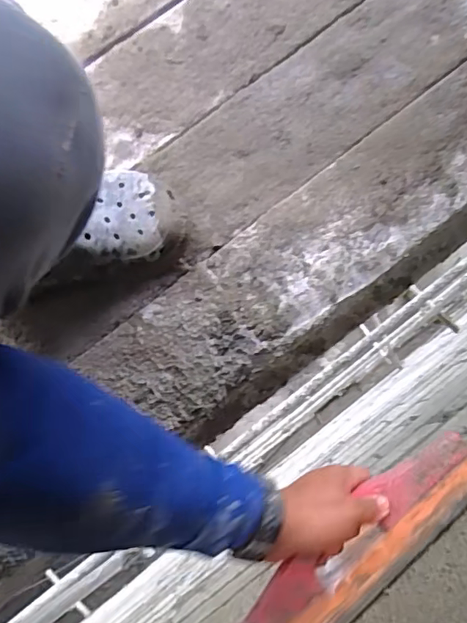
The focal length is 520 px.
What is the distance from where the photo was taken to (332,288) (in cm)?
62.3

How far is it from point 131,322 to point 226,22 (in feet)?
1.41

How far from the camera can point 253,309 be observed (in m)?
0.63

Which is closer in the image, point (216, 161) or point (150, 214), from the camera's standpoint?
point (150, 214)

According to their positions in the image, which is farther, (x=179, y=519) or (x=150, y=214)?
(x=150, y=214)

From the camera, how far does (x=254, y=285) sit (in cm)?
64.5

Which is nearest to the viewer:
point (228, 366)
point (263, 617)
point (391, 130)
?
point (263, 617)

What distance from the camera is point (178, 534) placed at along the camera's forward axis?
1.240ft

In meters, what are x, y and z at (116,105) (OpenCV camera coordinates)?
(-0.149, -0.268, 0.727)

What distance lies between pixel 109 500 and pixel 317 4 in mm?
705

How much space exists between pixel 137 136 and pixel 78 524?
1.735 ft

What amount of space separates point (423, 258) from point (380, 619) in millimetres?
517

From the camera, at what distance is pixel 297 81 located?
0.71m

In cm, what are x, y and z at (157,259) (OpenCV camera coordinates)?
(-8.8, -6.1, 65.3)

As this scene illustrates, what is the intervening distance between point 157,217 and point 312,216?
0.19m

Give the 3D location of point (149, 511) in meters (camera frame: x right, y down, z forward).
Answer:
(-0.055, 0.137, 0.356)

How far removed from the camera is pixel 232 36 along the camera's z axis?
2.401ft

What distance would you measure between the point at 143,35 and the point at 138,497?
2.078 ft

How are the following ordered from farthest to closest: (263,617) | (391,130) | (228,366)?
(391,130), (228,366), (263,617)

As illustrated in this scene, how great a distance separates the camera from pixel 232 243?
0.67 meters

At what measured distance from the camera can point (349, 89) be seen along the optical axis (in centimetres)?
69.9

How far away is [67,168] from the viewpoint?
0.25 m

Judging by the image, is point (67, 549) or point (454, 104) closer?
point (67, 549)
